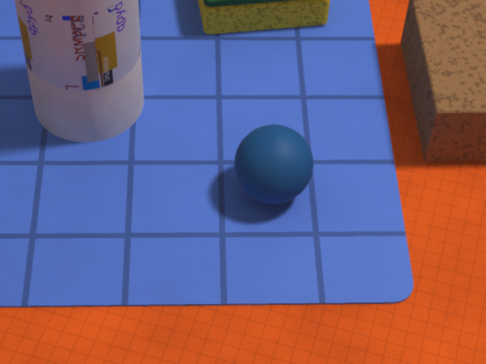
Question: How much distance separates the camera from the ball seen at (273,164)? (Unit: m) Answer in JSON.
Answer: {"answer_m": 0.507}

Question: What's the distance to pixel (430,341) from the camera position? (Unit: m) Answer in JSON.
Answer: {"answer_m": 0.490}

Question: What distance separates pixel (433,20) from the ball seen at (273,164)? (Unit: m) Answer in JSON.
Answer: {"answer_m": 0.135}

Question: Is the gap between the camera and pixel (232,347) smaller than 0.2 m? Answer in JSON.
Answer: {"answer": false}

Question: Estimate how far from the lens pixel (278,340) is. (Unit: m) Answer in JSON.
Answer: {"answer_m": 0.488}

